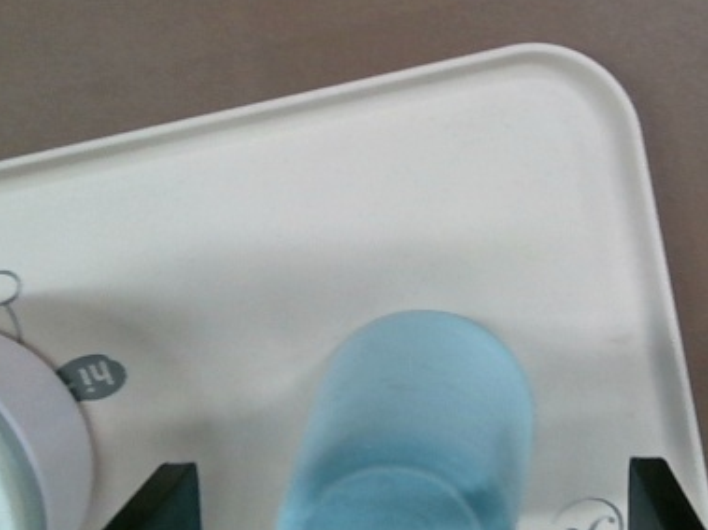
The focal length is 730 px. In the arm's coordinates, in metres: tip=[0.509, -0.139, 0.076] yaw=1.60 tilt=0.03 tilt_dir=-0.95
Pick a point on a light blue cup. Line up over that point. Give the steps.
Light blue cup: pixel (410, 476)
Spot straight below the gripper: (418, 473)
Offset right in the picture: about 0.000 m
Offset up in the picture: about 0.005 m
Picture right, in the arm's axes = (cos(yaw), sin(yaw)) = (cos(1.60), sin(1.60)) = (-0.029, 1.000)
Picture up, in the arm's axes = (-sin(yaw), cos(yaw)) = (-1.000, -0.029)
Move = offset right * picture right + offset up * picture up = 0.000 * (-0.029, 1.000) + 0.005 * (-1.000, -0.029) = (-0.005, 0.000) m
New position = tip + move = (0.509, -0.139) + (-0.005, 0.000) = (0.504, -0.139) m
Length of the move = sqrt((-0.005)^2 + 0.000^2) = 0.005 m
Lined up before moving (within 0.02 m)? 0.005 < 0.02, so yes
